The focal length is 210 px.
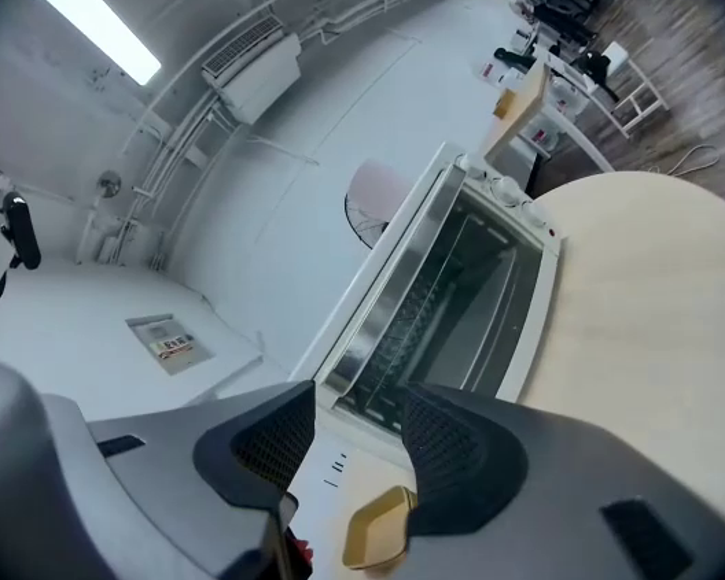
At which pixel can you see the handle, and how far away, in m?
(397, 284), 0.186 m

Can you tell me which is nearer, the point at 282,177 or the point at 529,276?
the point at 529,276

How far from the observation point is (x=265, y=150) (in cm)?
176.2

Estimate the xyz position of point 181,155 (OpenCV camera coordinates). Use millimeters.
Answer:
(-1697, -1251, 1339)

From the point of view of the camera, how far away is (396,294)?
0.18 m

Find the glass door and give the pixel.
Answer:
(459, 288)

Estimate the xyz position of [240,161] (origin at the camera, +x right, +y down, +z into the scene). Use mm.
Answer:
(-1283, -1357, 1768)

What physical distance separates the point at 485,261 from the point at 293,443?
40.0 centimetres

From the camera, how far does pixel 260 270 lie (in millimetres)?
1775

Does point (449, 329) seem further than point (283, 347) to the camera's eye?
No

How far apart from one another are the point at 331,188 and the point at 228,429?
1983 mm

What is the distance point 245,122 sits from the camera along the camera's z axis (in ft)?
5.36

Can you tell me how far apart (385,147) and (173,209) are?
2331 millimetres

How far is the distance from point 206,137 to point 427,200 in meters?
2.63

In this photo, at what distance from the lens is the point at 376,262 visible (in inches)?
8.86

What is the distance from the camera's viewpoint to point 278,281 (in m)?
1.77

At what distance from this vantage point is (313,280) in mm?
1764

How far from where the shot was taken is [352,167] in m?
1.75

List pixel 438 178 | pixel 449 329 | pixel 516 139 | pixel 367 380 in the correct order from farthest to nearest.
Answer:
pixel 516 139
pixel 449 329
pixel 438 178
pixel 367 380
